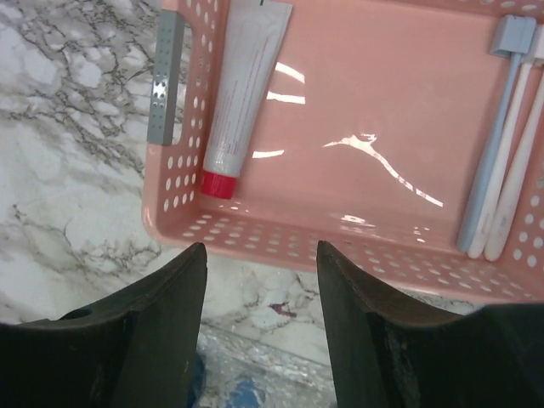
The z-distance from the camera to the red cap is 10.3 in.
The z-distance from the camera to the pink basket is 10.9 in.
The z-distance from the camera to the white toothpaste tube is 10.2 in.
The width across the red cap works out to 0.7 in.
